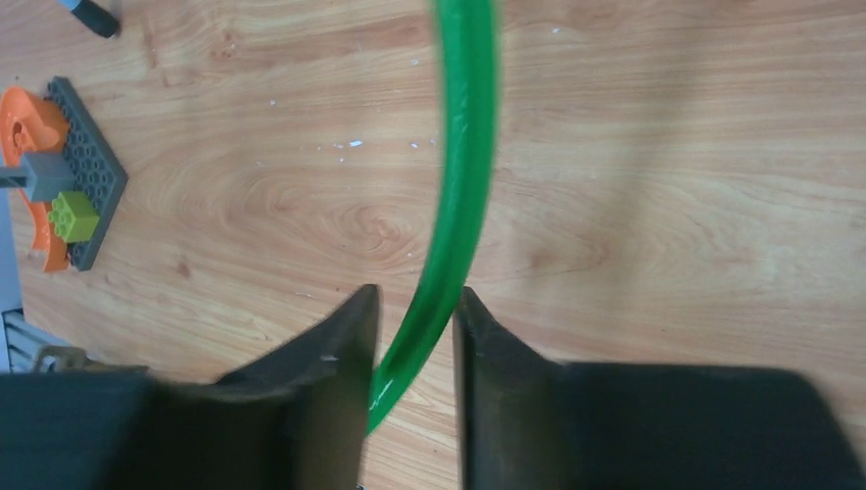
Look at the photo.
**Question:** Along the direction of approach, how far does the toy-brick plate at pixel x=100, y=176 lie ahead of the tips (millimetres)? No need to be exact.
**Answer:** Close to 197 millimetres.

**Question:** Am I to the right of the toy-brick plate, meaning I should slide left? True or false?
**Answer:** true

